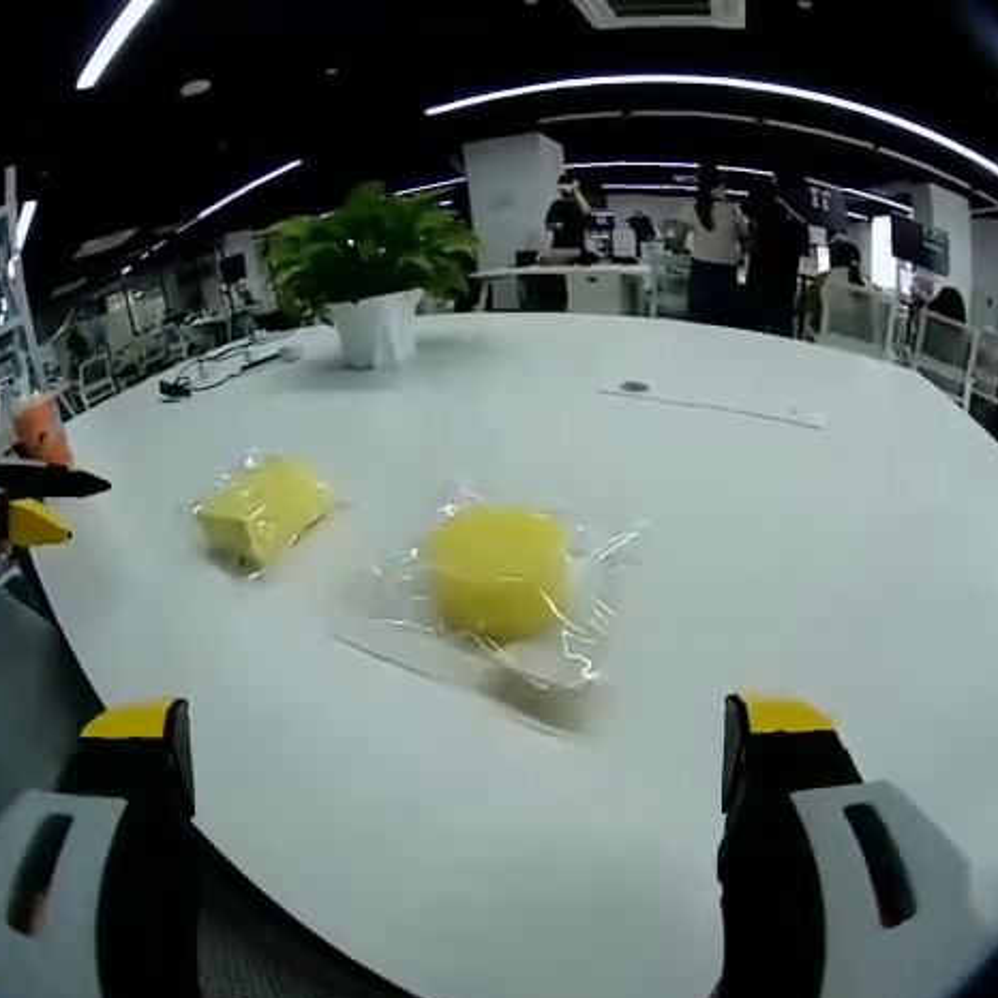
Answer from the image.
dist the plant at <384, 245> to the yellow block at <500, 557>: 0.623 meters.
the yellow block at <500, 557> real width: 0.068 meters.
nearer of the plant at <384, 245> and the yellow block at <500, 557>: The yellow block.
